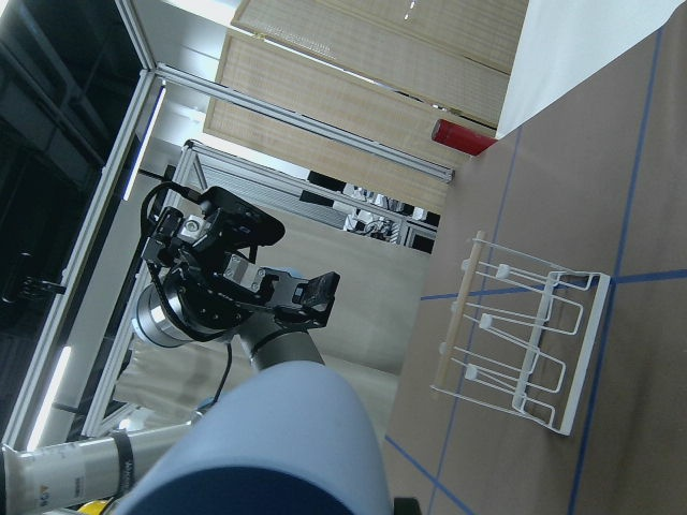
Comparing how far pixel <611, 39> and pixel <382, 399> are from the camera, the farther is pixel <382, 399>.
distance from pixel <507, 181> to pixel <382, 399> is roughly 1104 mm
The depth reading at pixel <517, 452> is 762 mm.
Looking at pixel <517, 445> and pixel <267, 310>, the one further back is pixel <517, 445>.
